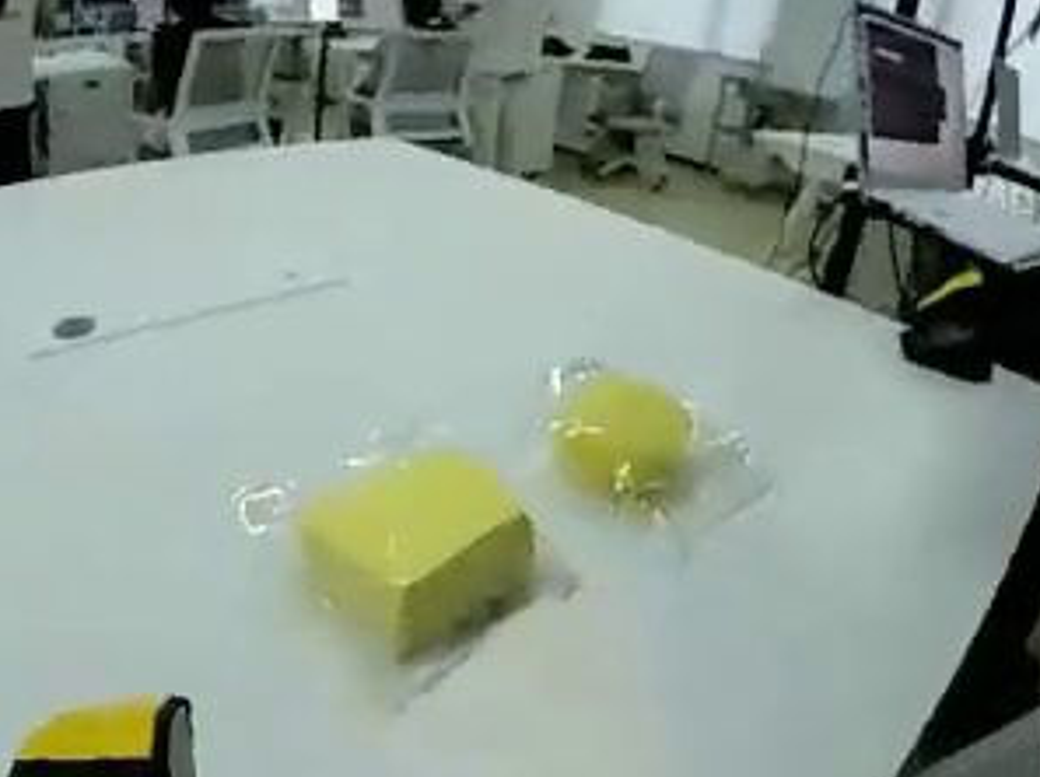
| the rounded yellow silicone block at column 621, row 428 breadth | 0.078 metres |
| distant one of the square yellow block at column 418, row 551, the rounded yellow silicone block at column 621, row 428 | the rounded yellow silicone block |
